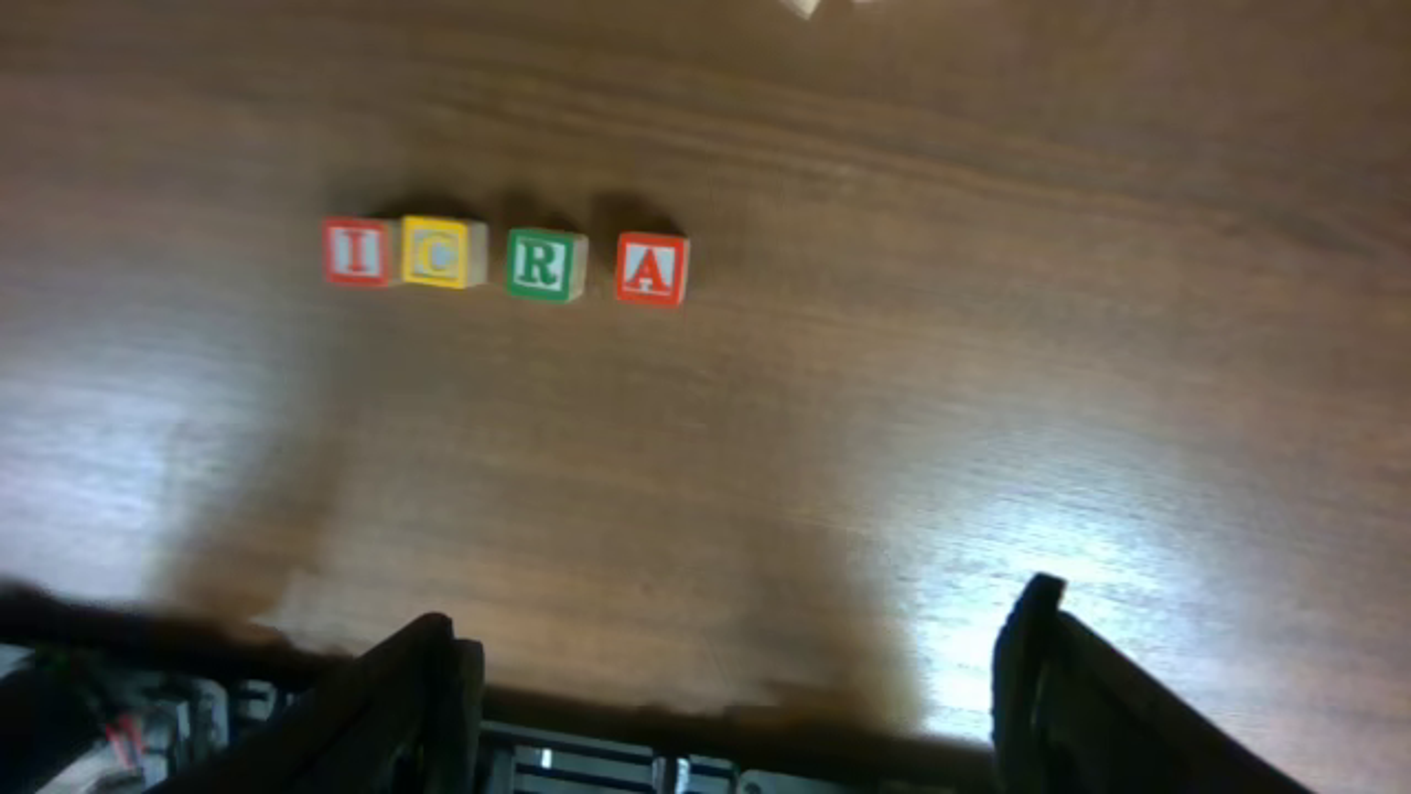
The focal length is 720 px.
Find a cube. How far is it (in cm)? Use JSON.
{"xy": [444, 243], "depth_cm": 33.0}
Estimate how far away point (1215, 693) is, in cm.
39.5
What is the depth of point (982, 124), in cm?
32.8
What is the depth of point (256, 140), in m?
0.35
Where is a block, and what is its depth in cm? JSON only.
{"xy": [545, 252], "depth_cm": 32.7}
